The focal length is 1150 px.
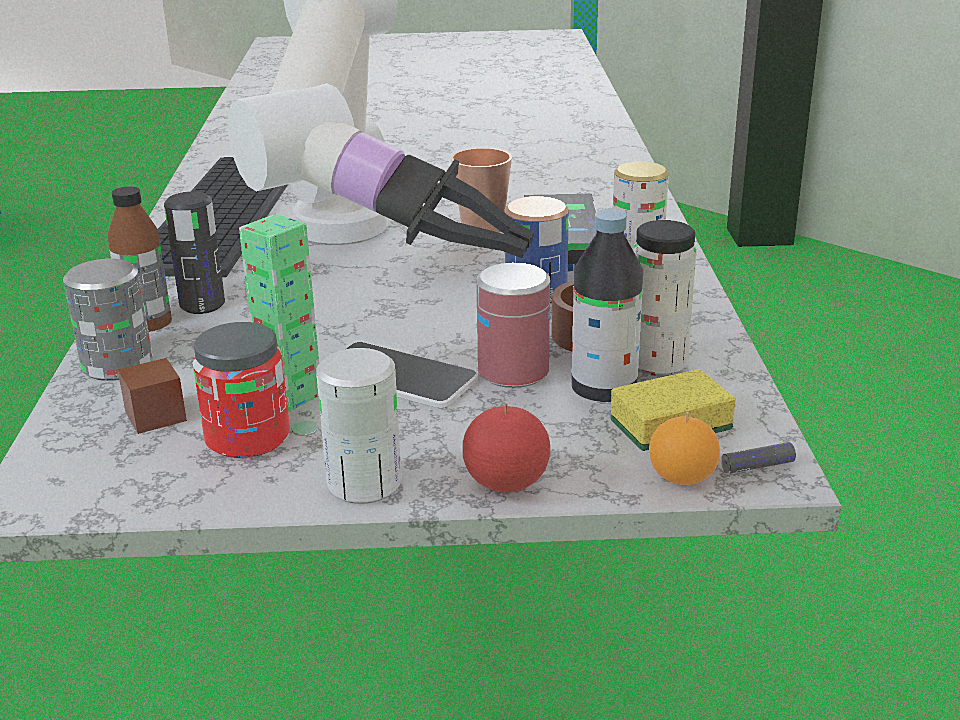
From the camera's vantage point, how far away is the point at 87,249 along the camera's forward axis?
371.0 cm

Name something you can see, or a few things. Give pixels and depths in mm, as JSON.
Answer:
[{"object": "can", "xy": [194, 252], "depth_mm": 1303}, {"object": "battery", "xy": [758, 457], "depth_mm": 1027}]

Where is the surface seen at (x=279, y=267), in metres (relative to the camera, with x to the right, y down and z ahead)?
(-0.186, -0.086, 1.073)

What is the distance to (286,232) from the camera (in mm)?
1067

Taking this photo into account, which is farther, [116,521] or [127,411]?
[127,411]

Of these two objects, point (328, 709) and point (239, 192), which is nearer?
point (239, 192)

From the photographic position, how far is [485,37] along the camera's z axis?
2599 mm

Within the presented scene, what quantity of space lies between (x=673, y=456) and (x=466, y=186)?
40.0 centimetres

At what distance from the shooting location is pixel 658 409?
106.4 centimetres

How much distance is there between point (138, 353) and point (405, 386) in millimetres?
285

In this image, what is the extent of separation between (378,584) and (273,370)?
4.033ft

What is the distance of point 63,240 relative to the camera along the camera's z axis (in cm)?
378.3

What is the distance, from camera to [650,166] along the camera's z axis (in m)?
1.408

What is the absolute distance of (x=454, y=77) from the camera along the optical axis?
228.8cm

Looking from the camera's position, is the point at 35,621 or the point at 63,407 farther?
the point at 35,621

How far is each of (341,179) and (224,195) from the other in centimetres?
49.5

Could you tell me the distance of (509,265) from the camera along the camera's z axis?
1.177 meters

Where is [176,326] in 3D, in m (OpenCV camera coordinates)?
(-0.346, -0.038, 1.315)
